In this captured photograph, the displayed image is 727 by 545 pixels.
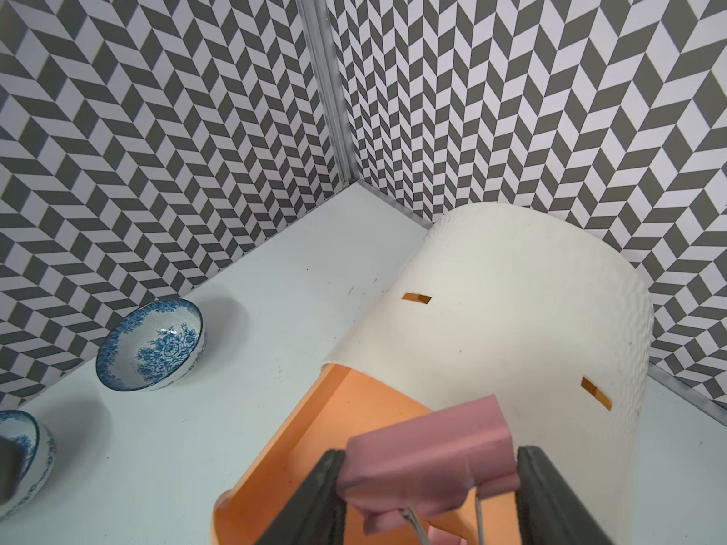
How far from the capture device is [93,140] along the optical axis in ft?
1.369

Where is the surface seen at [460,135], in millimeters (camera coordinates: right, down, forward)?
(134, -172, 401)

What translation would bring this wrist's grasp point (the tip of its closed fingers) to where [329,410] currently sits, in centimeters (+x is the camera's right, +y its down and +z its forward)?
(-4.2, 4.1, 13.5)

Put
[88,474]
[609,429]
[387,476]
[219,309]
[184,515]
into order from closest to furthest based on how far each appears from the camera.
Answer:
[387,476] < [609,429] < [184,515] < [88,474] < [219,309]

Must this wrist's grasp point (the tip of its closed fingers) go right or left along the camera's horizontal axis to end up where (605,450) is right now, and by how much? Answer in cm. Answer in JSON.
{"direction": "right", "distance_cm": 10.5}

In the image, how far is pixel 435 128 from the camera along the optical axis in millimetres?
428

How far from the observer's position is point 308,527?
66 millimetres

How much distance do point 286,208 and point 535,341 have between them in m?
0.558

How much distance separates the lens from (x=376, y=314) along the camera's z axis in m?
0.208

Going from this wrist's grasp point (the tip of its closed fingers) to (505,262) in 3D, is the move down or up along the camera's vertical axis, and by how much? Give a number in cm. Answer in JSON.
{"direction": "up", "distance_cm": 6.0}

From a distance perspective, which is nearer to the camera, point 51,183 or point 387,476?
point 387,476

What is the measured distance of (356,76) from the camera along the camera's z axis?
48.8 cm

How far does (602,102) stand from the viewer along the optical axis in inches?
10.45

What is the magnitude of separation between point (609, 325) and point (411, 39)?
1.224ft

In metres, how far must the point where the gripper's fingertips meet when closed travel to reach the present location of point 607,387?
0.138

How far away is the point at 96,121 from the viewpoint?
1.346 feet

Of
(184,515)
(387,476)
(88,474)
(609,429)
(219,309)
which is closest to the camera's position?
(387,476)

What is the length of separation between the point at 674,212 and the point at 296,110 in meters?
0.549

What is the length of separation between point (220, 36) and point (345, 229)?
303 millimetres

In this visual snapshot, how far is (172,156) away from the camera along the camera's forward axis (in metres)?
0.473

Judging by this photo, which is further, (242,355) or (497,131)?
(242,355)

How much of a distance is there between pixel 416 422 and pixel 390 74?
18.08 inches

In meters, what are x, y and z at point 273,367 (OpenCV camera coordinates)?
(-0.119, 0.124, 0.437)

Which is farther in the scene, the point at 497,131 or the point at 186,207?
the point at 186,207

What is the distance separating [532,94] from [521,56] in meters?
0.036

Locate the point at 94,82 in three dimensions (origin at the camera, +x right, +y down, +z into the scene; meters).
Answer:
(-0.294, -0.197, 0.395)

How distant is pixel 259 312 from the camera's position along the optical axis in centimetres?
49.5
